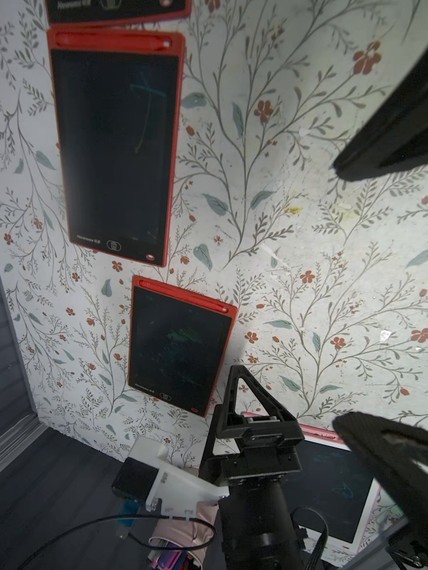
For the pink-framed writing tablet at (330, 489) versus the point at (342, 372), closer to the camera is the point at (342, 372).
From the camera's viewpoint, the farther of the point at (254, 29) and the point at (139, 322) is the point at (139, 322).
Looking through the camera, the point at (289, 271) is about 27.0 cm away.
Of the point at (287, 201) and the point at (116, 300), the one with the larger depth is the point at (116, 300).
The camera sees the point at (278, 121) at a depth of 22.4 cm.
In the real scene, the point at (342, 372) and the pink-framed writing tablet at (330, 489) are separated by 22.9 cm, point to point.
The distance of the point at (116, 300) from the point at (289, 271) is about 23.8 cm.
